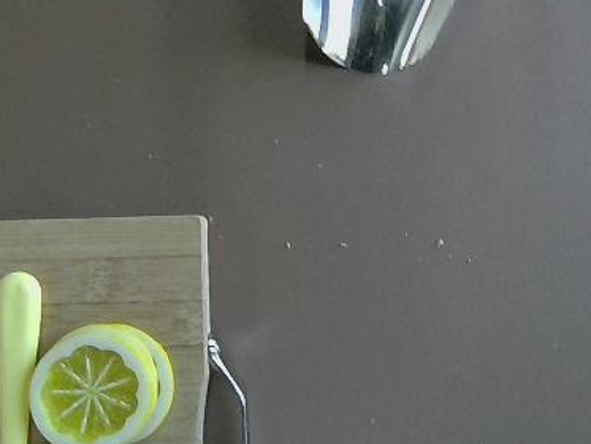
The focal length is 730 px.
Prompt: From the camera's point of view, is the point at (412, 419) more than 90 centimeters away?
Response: nope

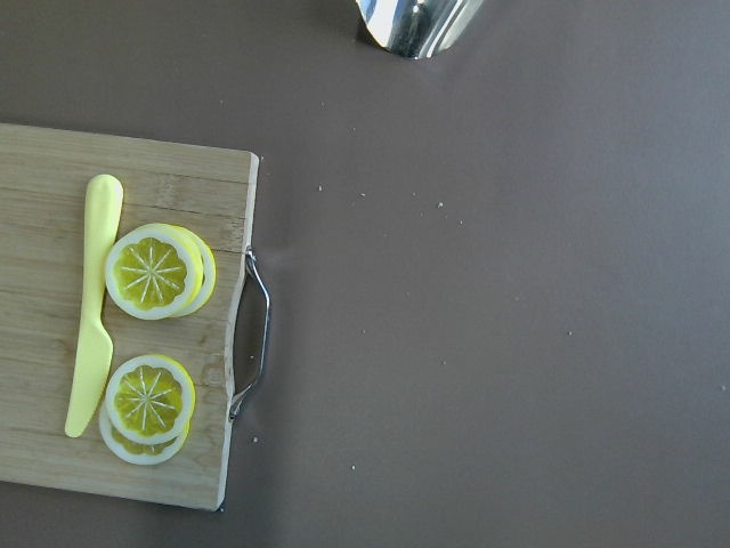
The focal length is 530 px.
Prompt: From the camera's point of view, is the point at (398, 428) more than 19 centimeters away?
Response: yep

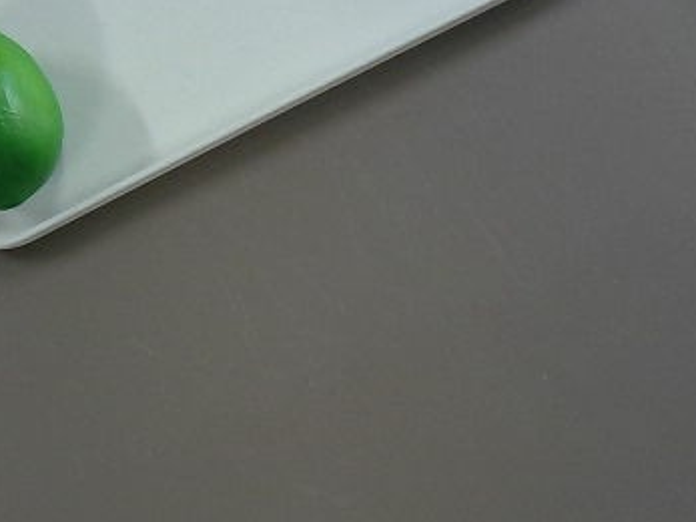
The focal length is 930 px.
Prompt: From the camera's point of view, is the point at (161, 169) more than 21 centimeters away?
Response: yep

